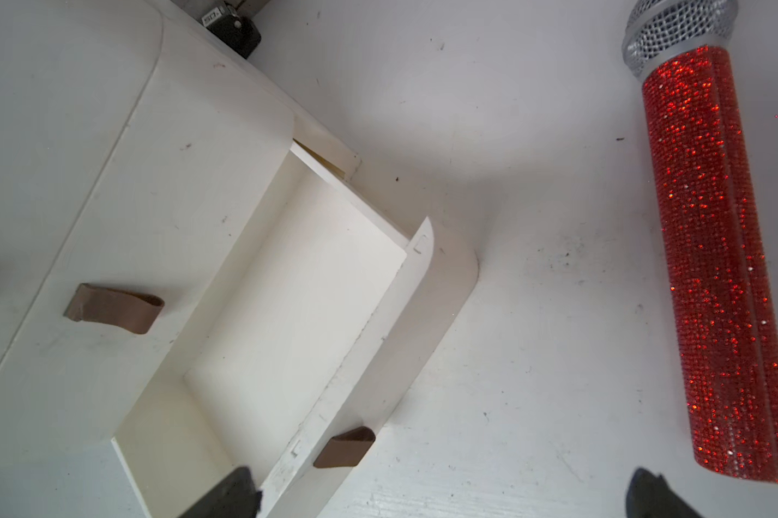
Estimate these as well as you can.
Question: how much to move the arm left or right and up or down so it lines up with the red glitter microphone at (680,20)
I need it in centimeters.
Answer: Shift it 11.9 cm to the right and 11.4 cm up.

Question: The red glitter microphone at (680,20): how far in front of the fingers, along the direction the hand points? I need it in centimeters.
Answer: 15.3 cm more.

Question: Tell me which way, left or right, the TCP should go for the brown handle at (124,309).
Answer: It's left for the brown handle at (124,309).

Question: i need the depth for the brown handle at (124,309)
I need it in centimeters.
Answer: Close to 19.8 cm.

